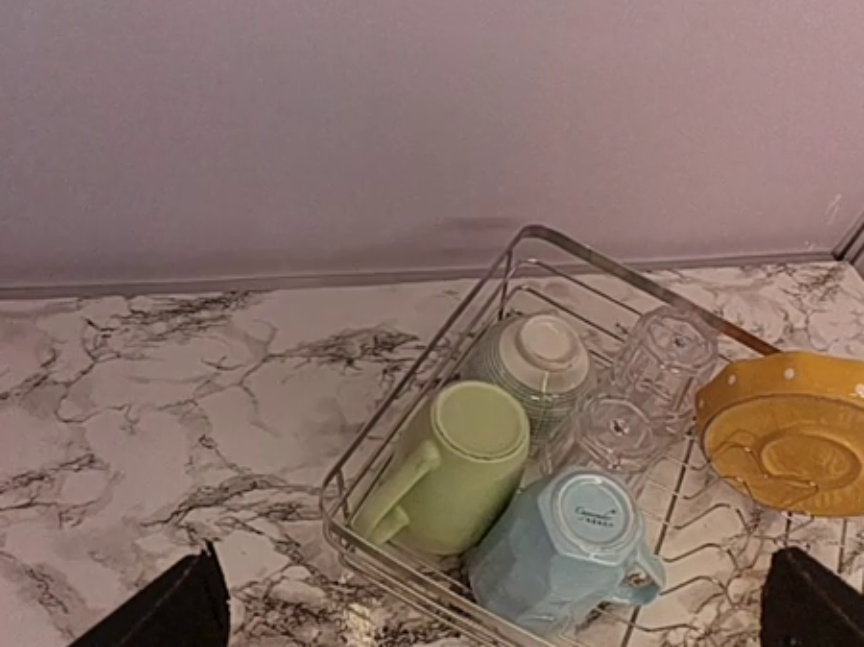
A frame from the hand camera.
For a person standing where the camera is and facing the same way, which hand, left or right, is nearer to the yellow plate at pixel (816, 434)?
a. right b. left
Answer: a
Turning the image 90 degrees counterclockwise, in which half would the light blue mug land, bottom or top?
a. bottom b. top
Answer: b
